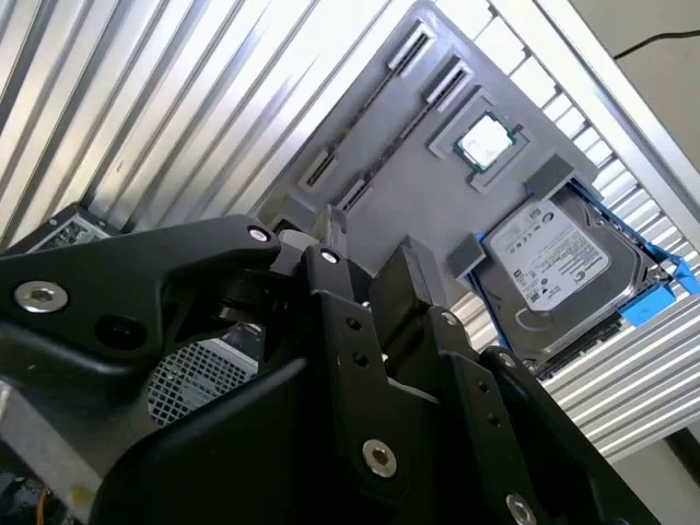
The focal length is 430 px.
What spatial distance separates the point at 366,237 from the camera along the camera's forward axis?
15.23 inches

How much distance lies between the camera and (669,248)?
1.324 ft

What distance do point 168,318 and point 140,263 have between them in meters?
0.01

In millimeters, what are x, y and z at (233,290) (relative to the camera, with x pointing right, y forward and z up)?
(-27, 101, -7)

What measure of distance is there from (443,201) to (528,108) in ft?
0.32

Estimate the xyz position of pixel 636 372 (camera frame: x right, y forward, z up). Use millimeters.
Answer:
(323, 481, -125)

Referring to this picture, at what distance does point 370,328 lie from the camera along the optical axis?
91 mm

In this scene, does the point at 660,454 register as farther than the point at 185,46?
Yes

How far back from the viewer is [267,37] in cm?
31.3

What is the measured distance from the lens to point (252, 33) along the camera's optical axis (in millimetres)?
311

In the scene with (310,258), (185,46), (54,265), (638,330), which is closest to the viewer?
(54,265)

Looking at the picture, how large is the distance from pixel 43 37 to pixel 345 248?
0.33 metres

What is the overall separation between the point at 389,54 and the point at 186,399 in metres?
0.30

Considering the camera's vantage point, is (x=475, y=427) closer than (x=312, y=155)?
Yes

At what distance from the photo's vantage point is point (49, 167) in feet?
1.19

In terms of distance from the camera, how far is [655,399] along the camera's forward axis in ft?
1.65

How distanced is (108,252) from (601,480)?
0.10 meters

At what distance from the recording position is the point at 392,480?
6.1cm

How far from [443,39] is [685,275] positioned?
0.21 meters

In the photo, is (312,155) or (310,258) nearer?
(310,258)

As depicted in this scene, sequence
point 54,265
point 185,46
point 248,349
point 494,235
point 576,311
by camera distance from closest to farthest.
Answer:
point 54,265 < point 576,311 < point 185,46 < point 494,235 < point 248,349

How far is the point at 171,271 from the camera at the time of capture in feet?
0.26

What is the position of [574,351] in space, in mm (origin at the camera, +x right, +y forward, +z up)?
(139, 265, -56)
